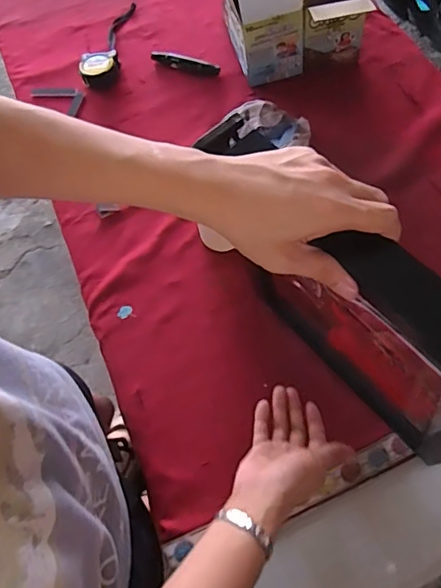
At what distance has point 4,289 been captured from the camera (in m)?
1.598

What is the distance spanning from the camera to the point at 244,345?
28.87 inches

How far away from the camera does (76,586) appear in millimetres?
471

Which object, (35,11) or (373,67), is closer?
(373,67)

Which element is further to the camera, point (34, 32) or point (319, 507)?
point (34, 32)

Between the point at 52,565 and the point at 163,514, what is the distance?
262mm

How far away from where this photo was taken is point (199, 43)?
0.954 m

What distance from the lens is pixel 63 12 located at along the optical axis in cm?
100.5

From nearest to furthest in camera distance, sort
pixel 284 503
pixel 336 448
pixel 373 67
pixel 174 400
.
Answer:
pixel 284 503, pixel 336 448, pixel 174 400, pixel 373 67

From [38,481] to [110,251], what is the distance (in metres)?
0.420

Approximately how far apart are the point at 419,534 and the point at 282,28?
2.349ft

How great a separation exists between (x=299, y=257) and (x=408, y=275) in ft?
0.265

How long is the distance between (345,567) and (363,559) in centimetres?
2.3

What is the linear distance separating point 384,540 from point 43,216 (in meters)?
1.369

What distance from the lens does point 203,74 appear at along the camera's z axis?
2.980 feet

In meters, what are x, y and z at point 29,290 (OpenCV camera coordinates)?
(-0.562, -0.021, 1.585)

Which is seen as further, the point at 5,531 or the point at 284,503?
the point at 284,503

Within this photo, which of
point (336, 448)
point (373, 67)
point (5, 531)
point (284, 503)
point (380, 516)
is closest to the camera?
point (5, 531)

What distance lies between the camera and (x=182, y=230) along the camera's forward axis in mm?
806

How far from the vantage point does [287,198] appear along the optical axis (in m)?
0.337

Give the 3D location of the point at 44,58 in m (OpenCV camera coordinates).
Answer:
(-0.335, -0.448, 0.947)

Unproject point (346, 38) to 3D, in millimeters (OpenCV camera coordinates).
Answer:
(214, -432, 827)

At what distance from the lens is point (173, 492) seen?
694 millimetres
